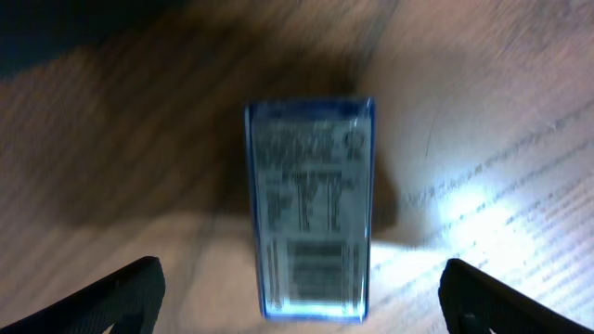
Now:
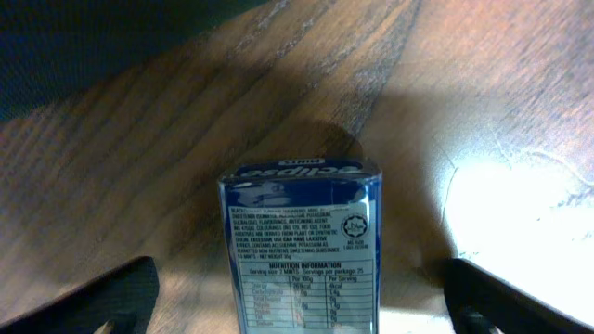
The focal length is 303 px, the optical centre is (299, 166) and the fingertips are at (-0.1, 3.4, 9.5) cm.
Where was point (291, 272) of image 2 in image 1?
[300, 181]
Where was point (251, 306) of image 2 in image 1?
[265, 212]
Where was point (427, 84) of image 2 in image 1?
[415, 36]
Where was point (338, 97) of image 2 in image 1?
[339, 48]
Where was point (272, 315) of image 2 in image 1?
[282, 220]
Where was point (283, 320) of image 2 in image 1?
[291, 224]
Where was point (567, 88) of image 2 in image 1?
[530, 41]
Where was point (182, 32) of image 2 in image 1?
out of view
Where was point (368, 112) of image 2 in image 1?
[366, 59]
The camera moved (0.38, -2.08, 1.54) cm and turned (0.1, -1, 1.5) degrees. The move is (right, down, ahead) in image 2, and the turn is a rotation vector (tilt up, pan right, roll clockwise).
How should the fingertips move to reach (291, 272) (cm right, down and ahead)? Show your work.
Match in image 1: (300, 181)
Lens distortion: small
Without the rotation = (300, 181) rotated by (-0.1, 1, -1.5) degrees = (306, 181)
Shift in y = 181 - 272 = -91 px
Pixels from centre = 181 - 166 = 15 px
Depth = (focal length * move down - pixels from centre * move ahead) / shift = (303 * (-2.08) - 15 * 1.54) / (-91) = (-630.24 - 23.1) / (-91) = -653.34 / (-91) = 7.2 cm
Right of the camera = (x - centre x) * depth / focal length = (291 - 299) * 7.2 / 303 = -0.2 cm
Down from the camera = (y - centre y) * depth / focal length = (272 - 166) * 7.2 / 303 = 2.5 cm
Offset = (right, down, depth) - fingertips = (-0.2, 2.5, 7.2) - (-0.1, 3.4, 9.5) = (-0.1, -0.9, -2.3) cm
Would the fingertips close on that exact spot? maybe
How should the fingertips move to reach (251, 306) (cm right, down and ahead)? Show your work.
Match in image 1: (265, 212)
Lens distortion: small
Without the rotation = (265, 212) rotated by (-0.1, 1, -1.5) degrees = (272, 213)
Shift in y = 213 - 306 = -93 px
Pixels from centre = 213 - 166 = 47 px
Depth = (focal length * move down - pixels from centre * move ahead) / shift = (303 * (-2.08) - 47 * 1.54) / (-93) = (-630.24 - 72.38) / (-93) = -702.62 / (-93) = 7.6 cm
Right of the camera = (x - centre x) * depth / focal length = (251 - 299) * 7.6 / 303 = -1.2 cm
Down from the camera = (y - centre y) * depth / focal length = (306 - 166) * 7.6 / 303 = 3.5 cm
Offset = (right, down, depth) - fingertips = (-1.2, 3.5, 7.6) - (-0.1, 3.4, 9.5) = (-1.1, 0.1, -1.9) cm
Would the fingertips close on that exact spot? yes
